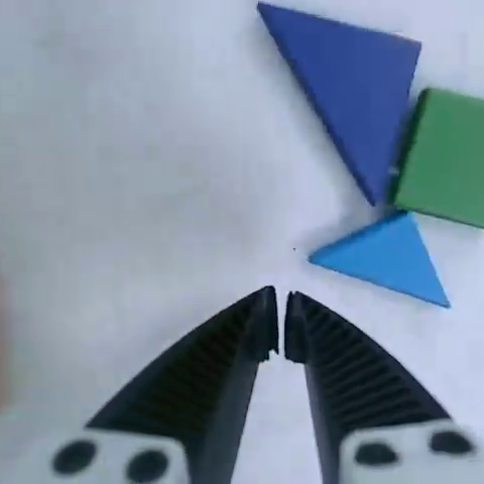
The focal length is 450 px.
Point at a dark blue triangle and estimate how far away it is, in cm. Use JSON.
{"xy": [356, 82], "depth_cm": 13.2}
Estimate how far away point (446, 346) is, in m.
0.16
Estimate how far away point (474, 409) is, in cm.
16.2
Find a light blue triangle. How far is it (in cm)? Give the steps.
Location: (386, 260)
Opposite edges: (378, 286), (402, 211)
Apparent size = √((402 - 378)² + (286 - 211)²) = 79 px
Actual size ≈ 2.5 cm
Depth = focal length × actual size / apparent size = 450 × 2.5 / 79 = 14.2 cm
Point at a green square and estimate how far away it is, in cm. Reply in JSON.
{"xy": [467, 155], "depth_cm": 13.5}
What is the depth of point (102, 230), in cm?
14.9
